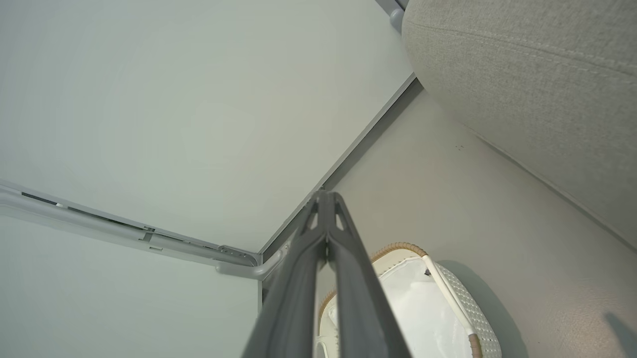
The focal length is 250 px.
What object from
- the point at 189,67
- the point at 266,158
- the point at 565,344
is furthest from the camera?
the point at 266,158

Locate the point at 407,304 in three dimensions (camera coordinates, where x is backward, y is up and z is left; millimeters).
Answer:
(-490, -218, -178)

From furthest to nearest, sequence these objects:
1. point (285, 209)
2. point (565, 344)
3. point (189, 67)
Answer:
1. point (285, 209)
2. point (189, 67)
3. point (565, 344)

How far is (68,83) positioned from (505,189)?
1031 millimetres

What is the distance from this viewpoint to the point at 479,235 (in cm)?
48.9

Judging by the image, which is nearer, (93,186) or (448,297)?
(448,297)

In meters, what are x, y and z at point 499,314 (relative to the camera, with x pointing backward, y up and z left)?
(-0.412, -0.206, -0.313)

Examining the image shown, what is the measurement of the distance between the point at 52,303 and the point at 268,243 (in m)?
0.696

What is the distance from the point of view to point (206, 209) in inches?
36.06

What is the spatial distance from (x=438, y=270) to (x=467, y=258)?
6.63 inches

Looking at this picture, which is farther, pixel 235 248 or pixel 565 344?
pixel 235 248

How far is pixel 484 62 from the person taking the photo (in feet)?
0.788

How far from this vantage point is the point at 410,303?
48.6cm

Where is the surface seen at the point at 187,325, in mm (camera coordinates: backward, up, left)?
(-728, -394, 403)

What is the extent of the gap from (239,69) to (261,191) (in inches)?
16.22

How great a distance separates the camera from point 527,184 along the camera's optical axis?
0.452 meters

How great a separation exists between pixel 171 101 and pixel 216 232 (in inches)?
21.28

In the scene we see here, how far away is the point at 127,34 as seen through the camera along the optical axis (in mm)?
536

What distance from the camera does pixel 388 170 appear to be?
2.530 feet

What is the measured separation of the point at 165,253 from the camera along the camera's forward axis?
2.786 feet

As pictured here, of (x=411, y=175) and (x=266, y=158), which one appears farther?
(x=266, y=158)

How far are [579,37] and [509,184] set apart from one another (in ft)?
1.276

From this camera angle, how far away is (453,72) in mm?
295
